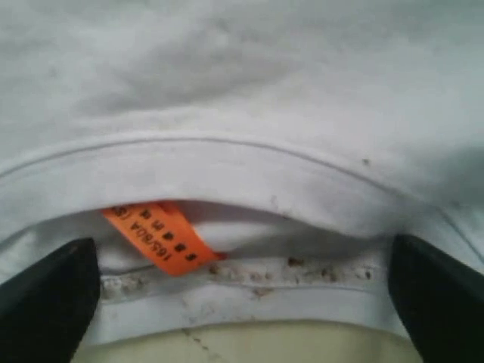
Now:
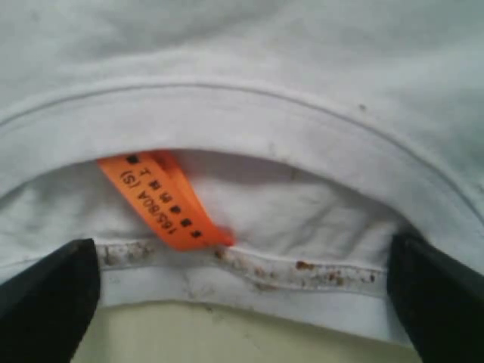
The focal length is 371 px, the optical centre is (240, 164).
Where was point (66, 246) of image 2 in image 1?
on the gripper
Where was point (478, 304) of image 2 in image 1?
on the gripper
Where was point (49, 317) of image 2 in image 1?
on the gripper
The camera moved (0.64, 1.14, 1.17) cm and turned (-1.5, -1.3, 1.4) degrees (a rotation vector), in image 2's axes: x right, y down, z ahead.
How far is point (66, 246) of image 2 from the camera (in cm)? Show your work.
In image 1: it moves with the camera, so can't triangulate
Depth ≈ 10.9 cm
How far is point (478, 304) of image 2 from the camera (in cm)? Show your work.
In image 1: it moves with the camera, so can't triangulate
Depth ≈ 7.9 cm
